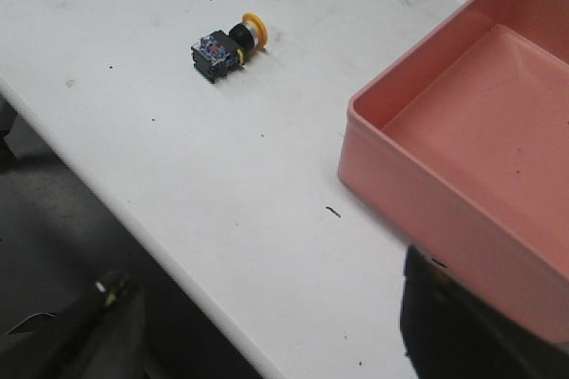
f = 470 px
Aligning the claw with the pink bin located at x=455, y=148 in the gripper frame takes 18.2 cm to the right and 6.6 cm down.
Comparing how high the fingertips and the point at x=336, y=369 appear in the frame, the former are higher.
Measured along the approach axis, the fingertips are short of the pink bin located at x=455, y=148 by 33.6 cm.
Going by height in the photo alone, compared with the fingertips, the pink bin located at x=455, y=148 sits higher.
